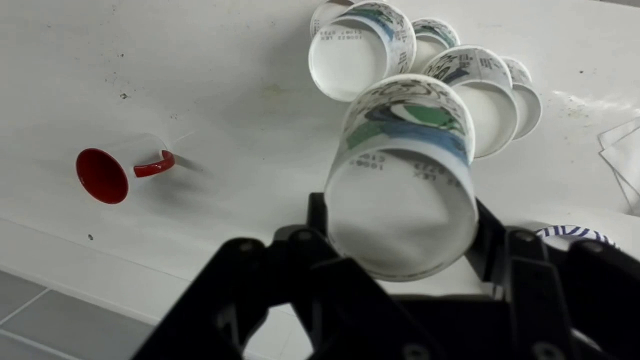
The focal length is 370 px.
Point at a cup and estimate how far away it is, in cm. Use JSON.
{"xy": [116, 165], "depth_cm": 54.9}
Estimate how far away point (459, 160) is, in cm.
14.7
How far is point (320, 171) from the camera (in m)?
0.559
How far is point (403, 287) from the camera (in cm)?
61.0
